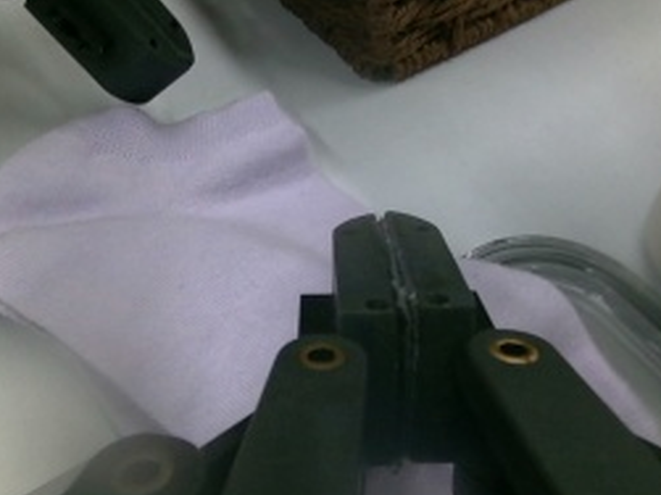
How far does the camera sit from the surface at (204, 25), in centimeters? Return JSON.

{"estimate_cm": 21.7}

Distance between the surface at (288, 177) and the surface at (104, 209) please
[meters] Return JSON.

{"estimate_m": 0.050}

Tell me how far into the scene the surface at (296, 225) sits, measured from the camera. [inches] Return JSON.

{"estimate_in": 5.8}

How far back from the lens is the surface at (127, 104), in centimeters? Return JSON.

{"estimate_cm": 16.5}

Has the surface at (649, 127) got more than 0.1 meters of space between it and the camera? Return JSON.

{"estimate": true}

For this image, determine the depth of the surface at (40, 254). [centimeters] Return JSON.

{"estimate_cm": 12.5}

